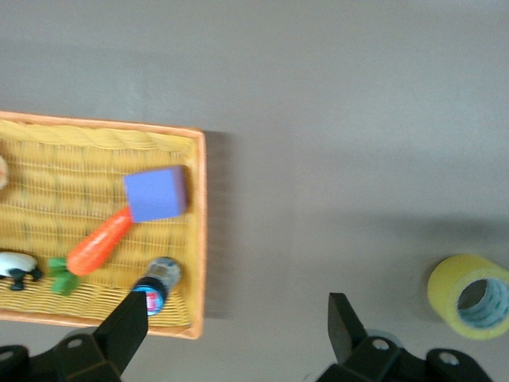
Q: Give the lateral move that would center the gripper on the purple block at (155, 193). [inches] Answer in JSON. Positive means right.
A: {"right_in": -4.6}
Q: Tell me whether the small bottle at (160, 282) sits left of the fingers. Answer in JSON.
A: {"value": true}
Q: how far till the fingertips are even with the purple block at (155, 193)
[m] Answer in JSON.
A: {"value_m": 0.221}
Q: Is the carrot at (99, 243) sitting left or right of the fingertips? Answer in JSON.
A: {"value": "left"}
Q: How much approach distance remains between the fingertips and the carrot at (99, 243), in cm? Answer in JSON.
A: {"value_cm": 25.7}
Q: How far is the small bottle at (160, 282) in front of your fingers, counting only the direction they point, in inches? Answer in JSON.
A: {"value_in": 8.9}
